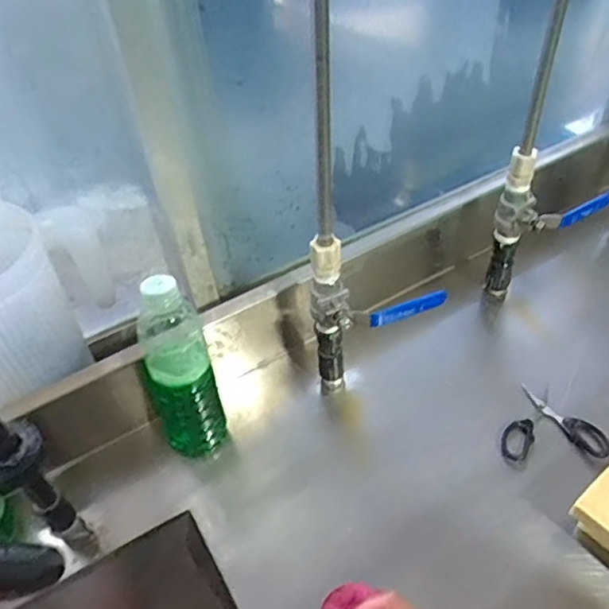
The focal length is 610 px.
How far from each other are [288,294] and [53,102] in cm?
29.7

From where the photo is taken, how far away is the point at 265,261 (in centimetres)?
74.6

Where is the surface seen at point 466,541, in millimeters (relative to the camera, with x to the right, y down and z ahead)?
(151, 221, 568)

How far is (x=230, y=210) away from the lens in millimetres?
688

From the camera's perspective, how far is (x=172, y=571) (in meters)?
0.93

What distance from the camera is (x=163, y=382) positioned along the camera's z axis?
1.861 feet

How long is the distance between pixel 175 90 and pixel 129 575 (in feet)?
2.37

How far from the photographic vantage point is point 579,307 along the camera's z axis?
81.8cm

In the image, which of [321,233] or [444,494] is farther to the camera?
[444,494]

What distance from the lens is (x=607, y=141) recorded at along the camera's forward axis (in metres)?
0.80

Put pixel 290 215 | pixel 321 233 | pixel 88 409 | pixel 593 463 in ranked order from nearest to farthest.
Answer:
pixel 321 233
pixel 593 463
pixel 88 409
pixel 290 215

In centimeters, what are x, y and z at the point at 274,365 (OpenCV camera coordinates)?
(-3.5, 7.1, 71.2)

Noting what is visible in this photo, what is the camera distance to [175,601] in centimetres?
92.4

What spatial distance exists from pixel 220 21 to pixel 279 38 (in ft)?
0.19

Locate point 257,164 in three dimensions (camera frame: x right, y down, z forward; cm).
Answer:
(-5.2, -15.4, 66.5)

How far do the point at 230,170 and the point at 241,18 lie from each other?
0.16 metres

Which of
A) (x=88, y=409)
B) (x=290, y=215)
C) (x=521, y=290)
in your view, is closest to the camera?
(x=88, y=409)

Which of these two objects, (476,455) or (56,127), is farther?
(476,455)

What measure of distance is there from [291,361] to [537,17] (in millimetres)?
456

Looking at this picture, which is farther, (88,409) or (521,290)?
(521,290)

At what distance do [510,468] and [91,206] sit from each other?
19.78 inches

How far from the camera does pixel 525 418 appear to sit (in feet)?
2.11

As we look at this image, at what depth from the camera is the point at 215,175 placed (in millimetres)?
650
